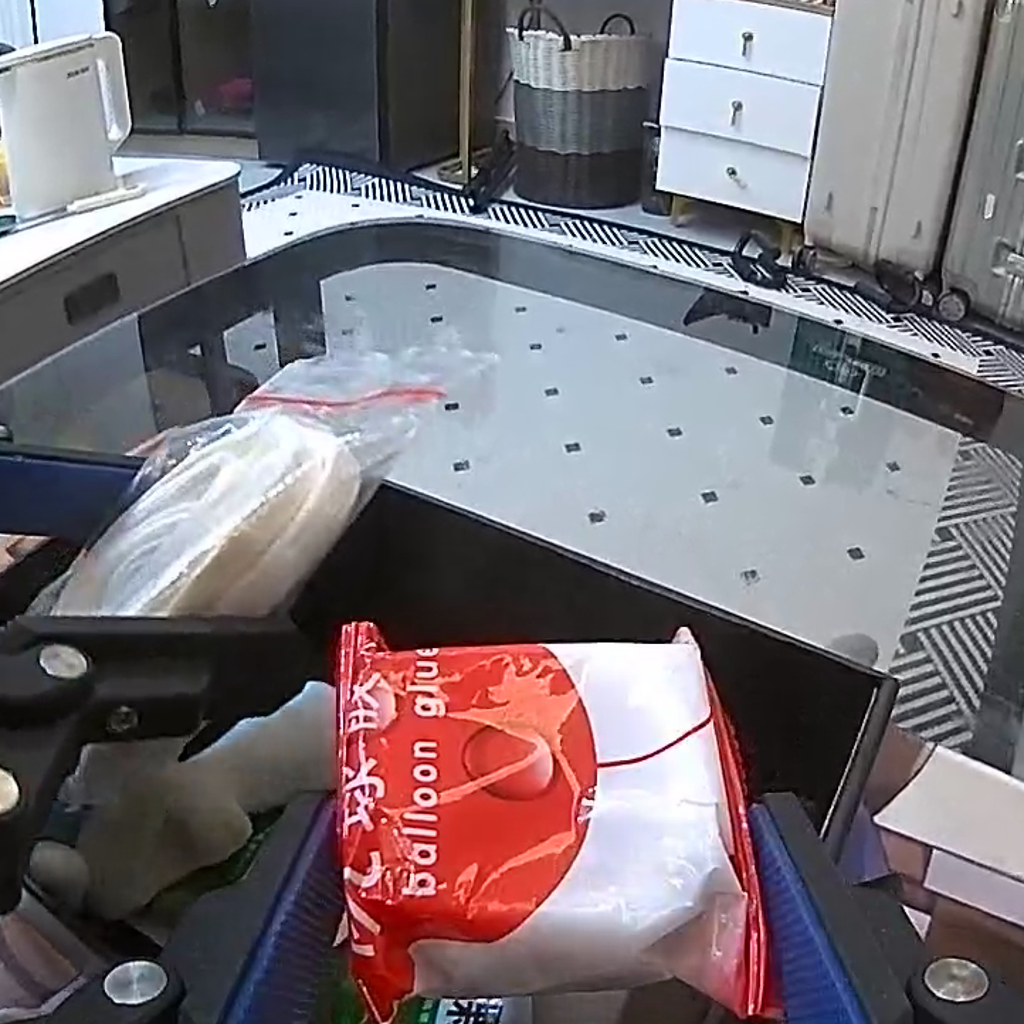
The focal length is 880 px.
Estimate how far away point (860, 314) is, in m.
1.597
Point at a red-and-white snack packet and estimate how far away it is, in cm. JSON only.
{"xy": [542, 810], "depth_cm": 10.5}
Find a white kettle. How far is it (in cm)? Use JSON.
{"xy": [61, 94], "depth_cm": 80.6}
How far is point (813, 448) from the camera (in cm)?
38.1
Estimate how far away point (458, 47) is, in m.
1.959
